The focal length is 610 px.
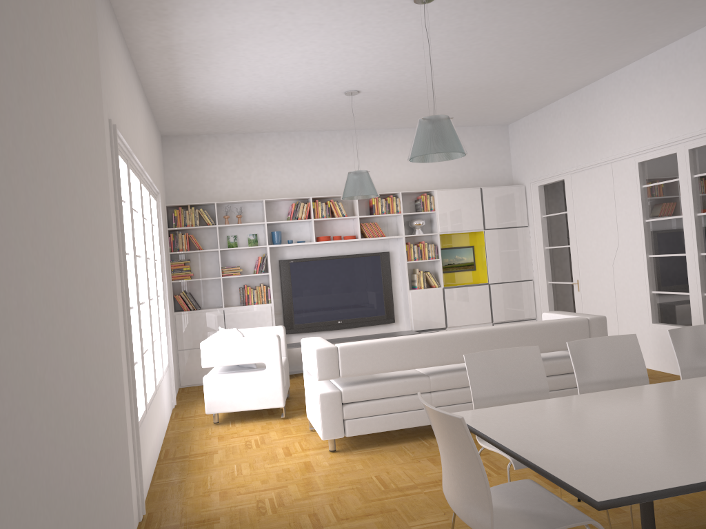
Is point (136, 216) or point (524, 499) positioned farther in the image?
point (136, 216)

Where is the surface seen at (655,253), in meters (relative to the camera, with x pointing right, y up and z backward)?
(3.40, -0.02, -6.87)

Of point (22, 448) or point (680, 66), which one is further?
point (680, 66)

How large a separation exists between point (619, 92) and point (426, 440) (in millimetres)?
4783

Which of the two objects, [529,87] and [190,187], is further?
[190,187]

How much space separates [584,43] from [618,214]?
2.26 m

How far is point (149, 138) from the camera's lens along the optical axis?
673 cm

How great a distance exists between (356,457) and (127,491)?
2.59 m

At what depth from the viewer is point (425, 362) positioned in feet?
16.4

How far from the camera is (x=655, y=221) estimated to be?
22.4 feet

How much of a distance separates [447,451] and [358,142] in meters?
7.29

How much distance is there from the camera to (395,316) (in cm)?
923

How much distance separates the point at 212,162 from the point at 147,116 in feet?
7.03

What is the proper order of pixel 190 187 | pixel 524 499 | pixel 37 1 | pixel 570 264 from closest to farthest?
pixel 37 1
pixel 524 499
pixel 190 187
pixel 570 264

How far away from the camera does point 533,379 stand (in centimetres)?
353

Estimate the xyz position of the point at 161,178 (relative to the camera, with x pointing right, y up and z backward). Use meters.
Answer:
(-2.52, 0.97, -8.04)

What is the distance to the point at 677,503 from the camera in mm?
3450

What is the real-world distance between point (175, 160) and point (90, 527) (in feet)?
24.6

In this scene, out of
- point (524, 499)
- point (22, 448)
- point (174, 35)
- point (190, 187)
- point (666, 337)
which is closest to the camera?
point (22, 448)

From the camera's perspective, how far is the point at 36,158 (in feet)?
4.76

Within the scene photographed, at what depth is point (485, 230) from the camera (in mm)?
9286

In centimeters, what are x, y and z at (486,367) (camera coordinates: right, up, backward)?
(77, -67, -352)

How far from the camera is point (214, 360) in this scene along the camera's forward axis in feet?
19.7
